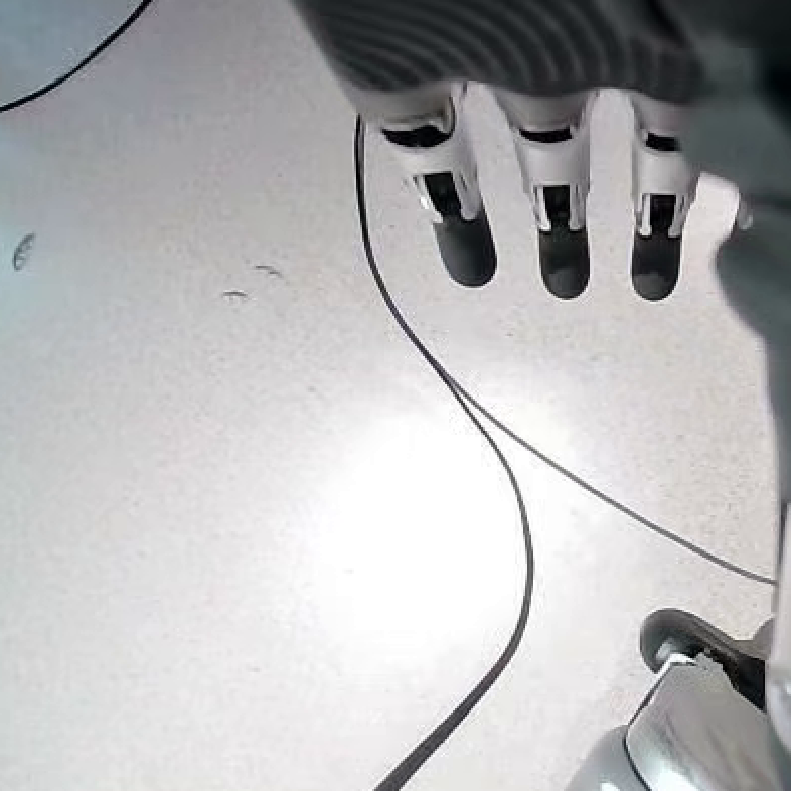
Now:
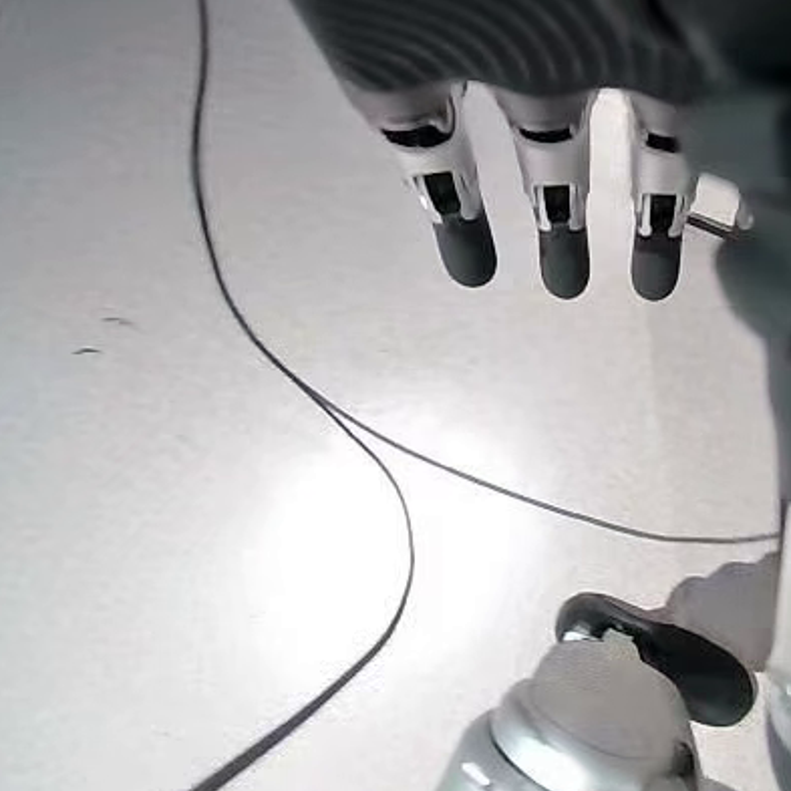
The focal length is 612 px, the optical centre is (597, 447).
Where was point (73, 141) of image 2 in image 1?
[250, 94]
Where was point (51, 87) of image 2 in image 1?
[236, 39]
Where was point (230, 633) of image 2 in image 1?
[327, 582]
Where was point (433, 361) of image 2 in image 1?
[558, 351]
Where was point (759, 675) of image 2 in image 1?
out of view
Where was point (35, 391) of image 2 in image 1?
[183, 325]
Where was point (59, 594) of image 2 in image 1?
[177, 518]
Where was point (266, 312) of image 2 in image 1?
[405, 281]
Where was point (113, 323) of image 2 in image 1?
[263, 271]
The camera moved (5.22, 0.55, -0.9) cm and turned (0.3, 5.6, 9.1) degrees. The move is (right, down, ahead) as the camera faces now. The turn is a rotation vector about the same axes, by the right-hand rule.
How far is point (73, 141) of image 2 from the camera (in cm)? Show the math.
Same point in image 1: (250, 94)
Lens distortion: too large to triangulate
Depth by eye ≈ 76.8 cm
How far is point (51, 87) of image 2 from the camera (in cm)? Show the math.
Same point in image 1: (236, 39)
Lens distortion: too large to triangulate
Depth by eye ≈ 78.7 cm
